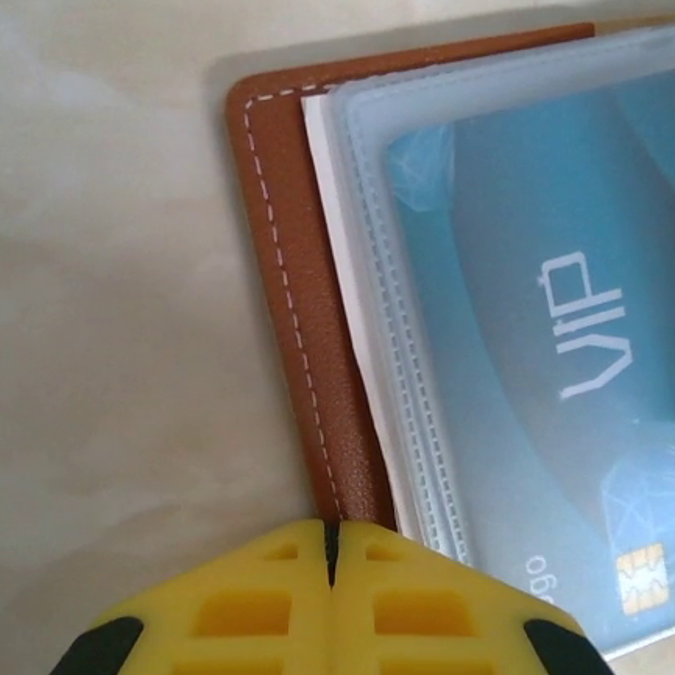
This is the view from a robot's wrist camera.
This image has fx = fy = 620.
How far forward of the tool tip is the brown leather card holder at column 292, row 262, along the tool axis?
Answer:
0.009 m
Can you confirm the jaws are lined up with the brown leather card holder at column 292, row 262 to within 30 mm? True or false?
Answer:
false
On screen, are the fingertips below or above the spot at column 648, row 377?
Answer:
below
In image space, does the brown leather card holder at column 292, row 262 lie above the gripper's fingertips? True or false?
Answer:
true
